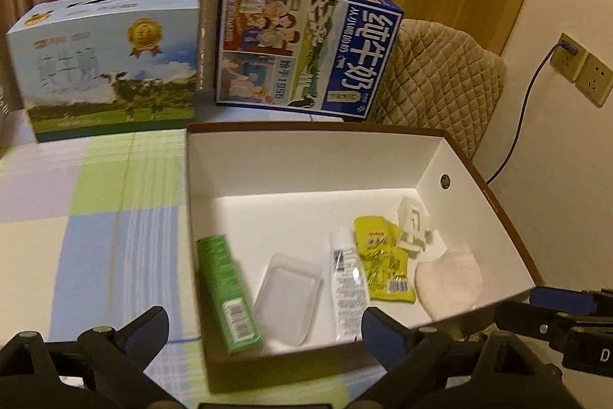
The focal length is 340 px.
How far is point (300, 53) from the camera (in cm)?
49.2
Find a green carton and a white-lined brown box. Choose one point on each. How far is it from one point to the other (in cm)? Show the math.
Green carton: pixel (228, 290), depth ≈ 29.7 cm
White-lined brown box: pixel (307, 157), depth ≈ 40.7 cm
Offset in the image plane ≈ 16.3 cm
Depth offset = 40.7 - 29.7 = 11.0 cm
Straight-line distance = √(offset in the image plane² + depth offset²) = √(16.3² + 11.0²) = 19.7 cm
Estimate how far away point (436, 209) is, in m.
0.455
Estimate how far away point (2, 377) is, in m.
0.062
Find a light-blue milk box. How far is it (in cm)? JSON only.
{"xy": [109, 70], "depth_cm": 40.4}
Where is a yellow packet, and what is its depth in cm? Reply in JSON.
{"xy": [385, 261], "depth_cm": 38.8}
